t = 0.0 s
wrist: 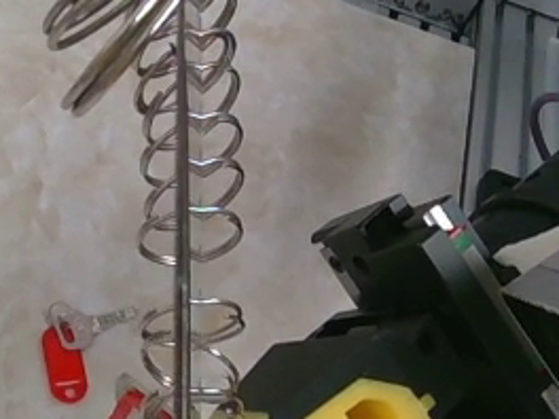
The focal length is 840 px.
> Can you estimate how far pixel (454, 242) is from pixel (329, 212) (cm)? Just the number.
38.7
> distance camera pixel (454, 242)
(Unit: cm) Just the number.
20.9
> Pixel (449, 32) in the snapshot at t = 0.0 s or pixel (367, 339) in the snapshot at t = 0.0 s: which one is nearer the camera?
pixel (367, 339) in the snapshot at t = 0.0 s
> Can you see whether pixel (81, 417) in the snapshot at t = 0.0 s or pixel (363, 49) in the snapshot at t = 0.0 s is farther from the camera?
pixel (363, 49) in the snapshot at t = 0.0 s
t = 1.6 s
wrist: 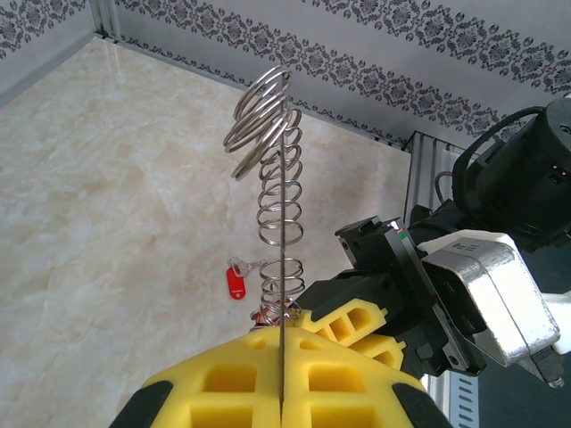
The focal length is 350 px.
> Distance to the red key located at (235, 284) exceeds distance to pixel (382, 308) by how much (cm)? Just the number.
30.0
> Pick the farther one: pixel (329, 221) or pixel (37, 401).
pixel (329, 221)
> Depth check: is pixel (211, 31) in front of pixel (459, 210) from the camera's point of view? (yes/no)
no
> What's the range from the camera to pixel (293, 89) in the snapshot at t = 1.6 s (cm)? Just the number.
77.9
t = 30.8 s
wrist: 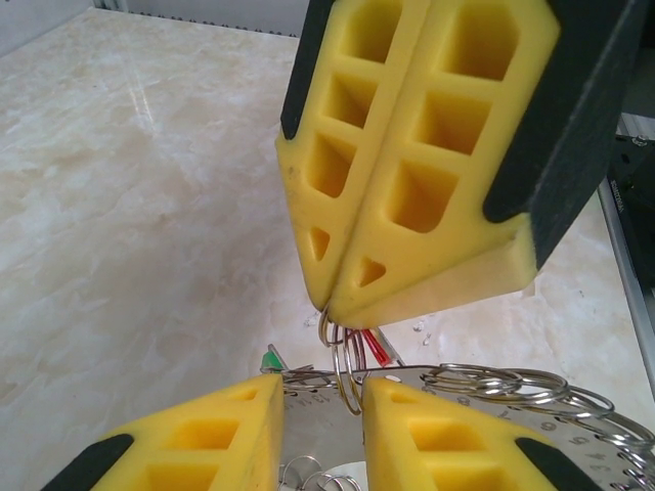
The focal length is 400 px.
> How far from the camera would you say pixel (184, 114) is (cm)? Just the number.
43.4
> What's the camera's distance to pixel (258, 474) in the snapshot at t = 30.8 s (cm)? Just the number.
6.5
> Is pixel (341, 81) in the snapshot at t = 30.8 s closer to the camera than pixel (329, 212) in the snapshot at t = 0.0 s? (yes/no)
yes
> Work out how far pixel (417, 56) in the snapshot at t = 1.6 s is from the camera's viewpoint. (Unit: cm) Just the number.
64.6
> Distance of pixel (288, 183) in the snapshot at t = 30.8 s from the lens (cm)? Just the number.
8.0
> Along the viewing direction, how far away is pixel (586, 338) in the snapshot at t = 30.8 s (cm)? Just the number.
26.9
